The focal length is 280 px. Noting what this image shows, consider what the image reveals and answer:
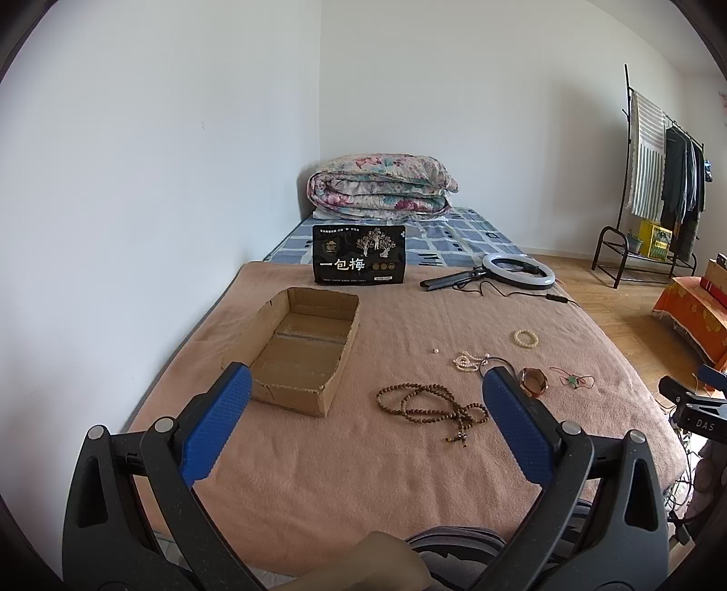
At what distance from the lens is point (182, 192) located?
48.2 cm

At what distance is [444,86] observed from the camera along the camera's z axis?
4.648 feet

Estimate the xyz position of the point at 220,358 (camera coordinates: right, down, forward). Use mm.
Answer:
(-267, 133, 460)

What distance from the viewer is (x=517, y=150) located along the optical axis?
1562 millimetres

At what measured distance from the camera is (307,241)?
110.1 centimetres

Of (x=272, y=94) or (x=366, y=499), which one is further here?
(x=272, y=94)

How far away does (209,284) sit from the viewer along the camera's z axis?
62.3 centimetres

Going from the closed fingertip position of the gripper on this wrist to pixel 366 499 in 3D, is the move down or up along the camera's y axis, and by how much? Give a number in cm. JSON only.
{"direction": "down", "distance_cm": 21.3}

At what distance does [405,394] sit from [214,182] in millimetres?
645

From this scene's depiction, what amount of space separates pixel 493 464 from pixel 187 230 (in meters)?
0.701

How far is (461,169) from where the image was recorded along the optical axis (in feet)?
5.480

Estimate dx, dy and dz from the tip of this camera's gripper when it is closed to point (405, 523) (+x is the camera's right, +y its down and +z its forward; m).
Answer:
(0.047, 0.229, 0.096)

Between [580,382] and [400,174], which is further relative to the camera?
[400,174]

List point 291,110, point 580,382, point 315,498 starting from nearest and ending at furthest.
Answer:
point 315,498 < point 580,382 < point 291,110

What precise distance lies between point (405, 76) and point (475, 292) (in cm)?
153.0

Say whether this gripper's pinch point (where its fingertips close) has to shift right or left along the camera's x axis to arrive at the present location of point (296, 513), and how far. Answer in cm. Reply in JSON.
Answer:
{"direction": "left", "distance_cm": 7.7}

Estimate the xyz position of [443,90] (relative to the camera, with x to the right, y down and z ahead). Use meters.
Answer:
(0.508, -1.260, 1.430)

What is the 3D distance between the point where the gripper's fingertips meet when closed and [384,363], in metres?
0.357

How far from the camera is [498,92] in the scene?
1387mm

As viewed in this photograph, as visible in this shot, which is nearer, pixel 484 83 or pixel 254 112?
pixel 254 112

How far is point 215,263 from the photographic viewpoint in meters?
0.645

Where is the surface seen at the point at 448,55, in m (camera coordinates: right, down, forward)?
(0.547, -1.506, 1.302)

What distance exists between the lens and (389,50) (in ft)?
4.324

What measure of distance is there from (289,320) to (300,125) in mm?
1121

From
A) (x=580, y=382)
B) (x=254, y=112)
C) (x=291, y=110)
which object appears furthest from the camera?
(x=291, y=110)

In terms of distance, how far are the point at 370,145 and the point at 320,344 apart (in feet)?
4.996

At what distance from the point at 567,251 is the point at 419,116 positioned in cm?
157.8
